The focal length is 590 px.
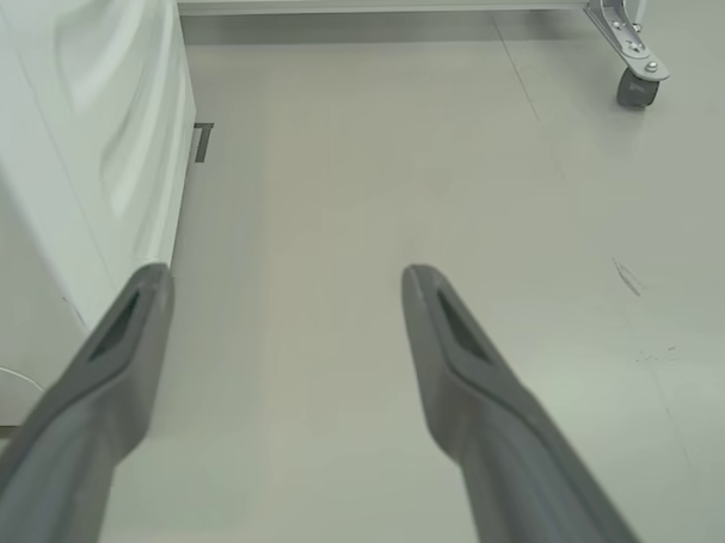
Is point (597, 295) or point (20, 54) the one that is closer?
point (20, 54)

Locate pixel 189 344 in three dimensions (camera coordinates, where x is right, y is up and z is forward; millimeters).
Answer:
(-169, -69, 544)

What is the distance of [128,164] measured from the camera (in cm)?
45.7

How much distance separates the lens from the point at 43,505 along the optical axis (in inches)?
2.37

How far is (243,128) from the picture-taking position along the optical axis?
0.776 m

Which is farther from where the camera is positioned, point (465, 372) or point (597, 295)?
point (597, 295)

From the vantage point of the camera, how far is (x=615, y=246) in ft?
2.202

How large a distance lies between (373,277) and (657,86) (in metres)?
0.466

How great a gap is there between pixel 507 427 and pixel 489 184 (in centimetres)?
66.7

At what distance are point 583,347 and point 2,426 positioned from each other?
0.531m

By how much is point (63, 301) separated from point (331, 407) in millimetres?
263

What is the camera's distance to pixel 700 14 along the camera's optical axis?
1.023 m

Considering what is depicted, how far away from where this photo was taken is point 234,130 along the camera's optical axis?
30.39 inches

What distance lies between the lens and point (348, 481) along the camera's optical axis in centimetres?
47.5

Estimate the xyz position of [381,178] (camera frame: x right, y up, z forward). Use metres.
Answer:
(0.018, 0.116, 0.724)

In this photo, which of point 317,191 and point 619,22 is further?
point 619,22

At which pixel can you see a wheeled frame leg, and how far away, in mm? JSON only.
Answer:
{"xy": [633, 81], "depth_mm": 807}

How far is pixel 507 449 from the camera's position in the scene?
0.079 metres
